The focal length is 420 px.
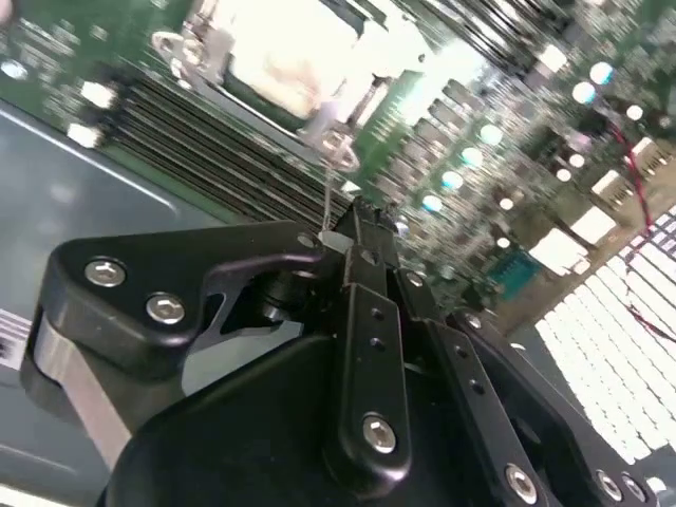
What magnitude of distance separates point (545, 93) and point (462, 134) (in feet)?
0.129

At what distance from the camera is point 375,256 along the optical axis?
0.126 metres

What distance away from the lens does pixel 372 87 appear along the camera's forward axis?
18.1 cm

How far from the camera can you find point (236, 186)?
0.208 m

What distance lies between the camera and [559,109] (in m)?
0.188

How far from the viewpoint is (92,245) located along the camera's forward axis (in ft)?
0.243

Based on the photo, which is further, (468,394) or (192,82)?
(192,82)

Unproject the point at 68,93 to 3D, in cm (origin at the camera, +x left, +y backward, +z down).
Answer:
(12.1, -18.7, -7.2)

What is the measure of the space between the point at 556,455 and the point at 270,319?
0.070 meters

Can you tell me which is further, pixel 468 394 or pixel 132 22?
pixel 132 22

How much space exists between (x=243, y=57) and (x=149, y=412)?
0.495 ft

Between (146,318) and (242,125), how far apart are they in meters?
0.145

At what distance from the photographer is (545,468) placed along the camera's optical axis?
0.087 meters

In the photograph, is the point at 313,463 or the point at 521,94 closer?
the point at 313,463

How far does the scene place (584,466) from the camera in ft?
0.259

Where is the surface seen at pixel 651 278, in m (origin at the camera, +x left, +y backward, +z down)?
(-0.127, -0.166, 0.011)

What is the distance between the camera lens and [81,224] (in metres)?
0.208
